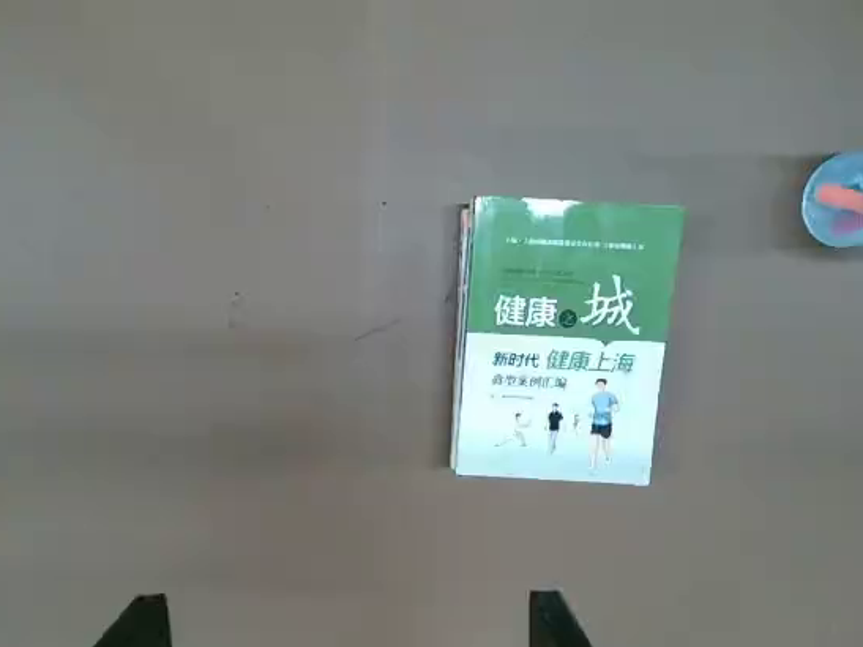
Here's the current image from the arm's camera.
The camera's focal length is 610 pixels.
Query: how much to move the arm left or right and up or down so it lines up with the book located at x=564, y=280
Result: right 15.4 centimetres, then up 9.7 centimetres
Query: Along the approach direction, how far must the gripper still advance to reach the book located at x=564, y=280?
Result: roughly 37.0 centimetres
